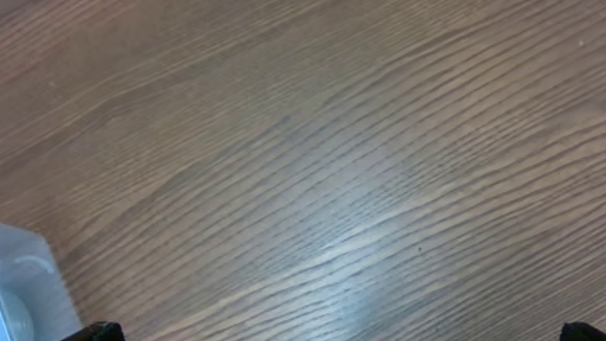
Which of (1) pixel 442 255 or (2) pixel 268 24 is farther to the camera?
(2) pixel 268 24

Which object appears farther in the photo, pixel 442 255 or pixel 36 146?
pixel 36 146

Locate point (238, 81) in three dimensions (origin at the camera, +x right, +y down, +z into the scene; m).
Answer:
(-0.058, -0.083, 0.427)

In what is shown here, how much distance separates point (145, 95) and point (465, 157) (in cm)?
30.0

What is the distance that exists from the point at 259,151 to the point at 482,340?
238 mm

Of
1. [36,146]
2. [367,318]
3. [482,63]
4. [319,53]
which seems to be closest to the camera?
[367,318]

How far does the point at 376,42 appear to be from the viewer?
0.41m

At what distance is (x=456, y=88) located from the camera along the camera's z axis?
38.6 cm

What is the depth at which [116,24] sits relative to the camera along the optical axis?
47.1 centimetres

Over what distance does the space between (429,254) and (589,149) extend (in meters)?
0.16

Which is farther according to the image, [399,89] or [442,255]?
[399,89]

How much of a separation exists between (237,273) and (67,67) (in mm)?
276

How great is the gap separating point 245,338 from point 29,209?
0.782ft

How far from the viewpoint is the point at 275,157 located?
400 mm

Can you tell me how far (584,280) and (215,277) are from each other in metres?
0.29

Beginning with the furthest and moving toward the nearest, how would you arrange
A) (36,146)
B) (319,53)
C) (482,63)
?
(36,146), (319,53), (482,63)

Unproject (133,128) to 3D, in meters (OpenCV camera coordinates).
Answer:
(-0.158, -0.039, 0.434)

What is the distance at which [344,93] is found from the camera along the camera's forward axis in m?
0.40

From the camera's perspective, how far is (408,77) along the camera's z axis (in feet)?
1.30

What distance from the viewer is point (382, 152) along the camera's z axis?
0.38 metres

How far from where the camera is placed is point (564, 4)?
1.273 ft

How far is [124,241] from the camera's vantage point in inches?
15.93

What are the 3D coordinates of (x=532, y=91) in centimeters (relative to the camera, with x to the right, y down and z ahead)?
(19.6, -6.8, 37.3)
